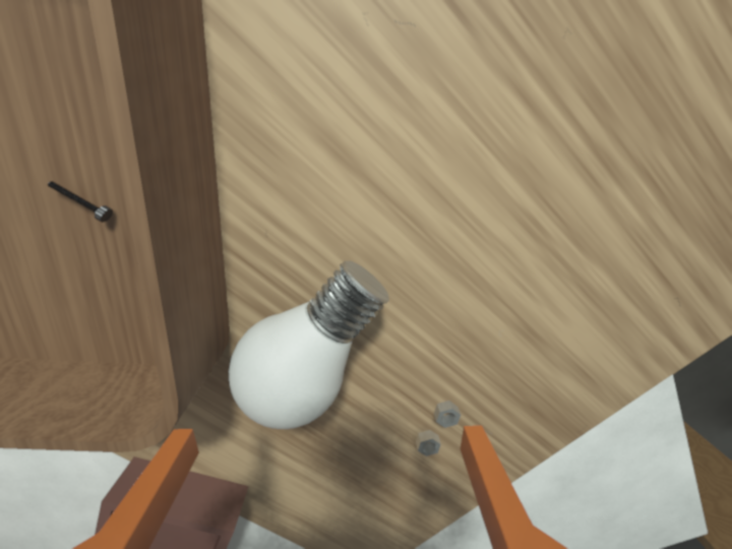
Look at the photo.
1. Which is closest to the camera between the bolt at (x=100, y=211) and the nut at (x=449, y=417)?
The bolt is nearer the lens.
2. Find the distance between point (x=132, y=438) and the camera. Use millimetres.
Looks like 127 millimetres.
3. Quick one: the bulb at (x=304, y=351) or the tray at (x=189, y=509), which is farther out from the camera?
Probably the tray.
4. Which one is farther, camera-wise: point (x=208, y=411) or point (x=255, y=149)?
That's point (x=208, y=411).
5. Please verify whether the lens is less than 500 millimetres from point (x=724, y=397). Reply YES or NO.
NO
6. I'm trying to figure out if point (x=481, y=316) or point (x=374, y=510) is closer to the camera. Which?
Point (x=481, y=316) is in front.
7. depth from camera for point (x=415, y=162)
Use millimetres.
Point (x=415, y=162) sits about 140 millimetres away.
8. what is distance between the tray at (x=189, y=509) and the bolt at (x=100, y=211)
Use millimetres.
It's about 172 millimetres.
